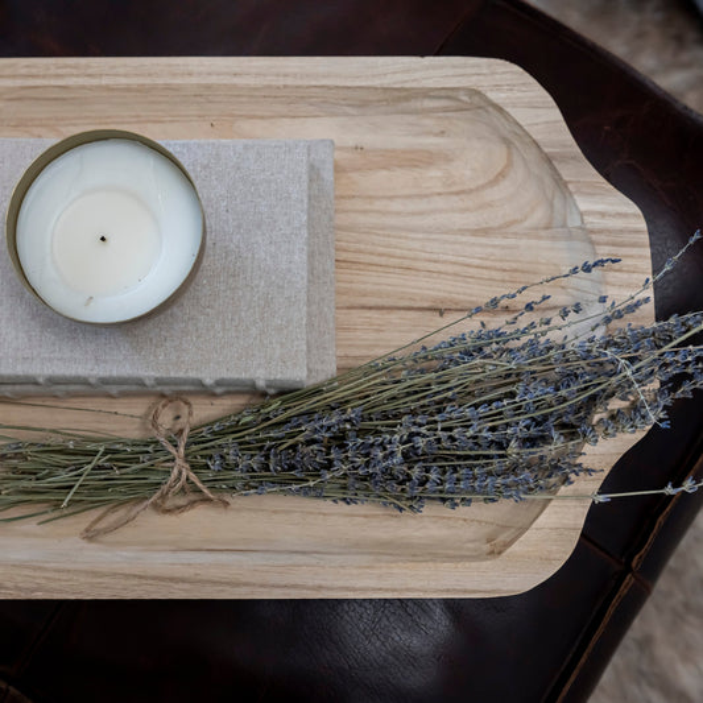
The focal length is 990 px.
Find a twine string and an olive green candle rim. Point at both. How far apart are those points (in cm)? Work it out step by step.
Twine string: at (168, 486), depth ≈ 45.3 cm
Olive green candle rim: at (45, 164), depth ≈ 42.3 cm
Gap in the image plane ≈ 14.9 cm
Depth gap = 45.3 - 42.3 = 3.0 cm
Distance = √(gap in the image plane² + depth gap²) = √(14.9² + 3.0²) = 15.2 cm
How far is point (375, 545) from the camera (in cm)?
46.6
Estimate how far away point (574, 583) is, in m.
0.512
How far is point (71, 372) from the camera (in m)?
0.444
